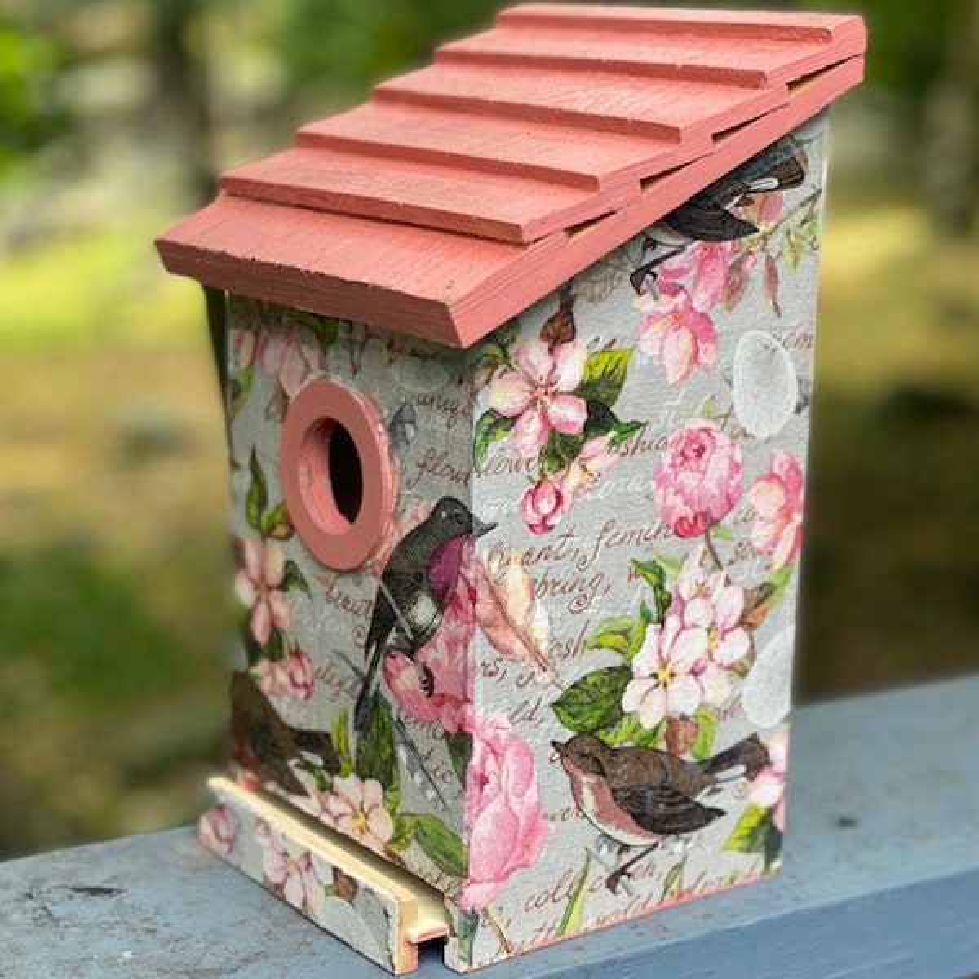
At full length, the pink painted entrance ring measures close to 60 mm.
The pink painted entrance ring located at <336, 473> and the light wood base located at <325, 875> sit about 137 mm from each other.
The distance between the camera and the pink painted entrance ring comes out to 923 mm.
